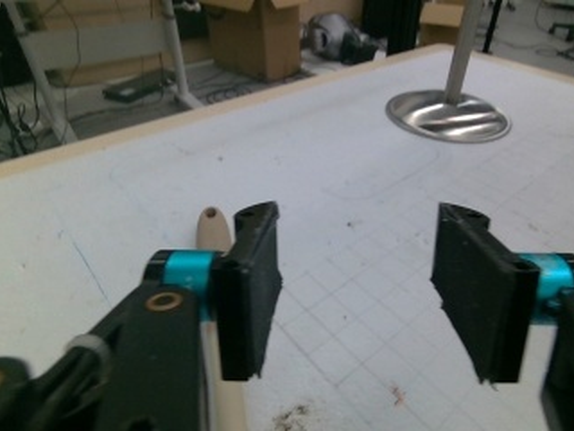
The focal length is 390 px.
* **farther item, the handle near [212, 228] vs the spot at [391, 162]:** the spot at [391, 162]
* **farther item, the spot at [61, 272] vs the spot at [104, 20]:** the spot at [104, 20]
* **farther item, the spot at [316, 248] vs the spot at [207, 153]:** the spot at [207, 153]
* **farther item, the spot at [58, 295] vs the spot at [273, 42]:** the spot at [273, 42]
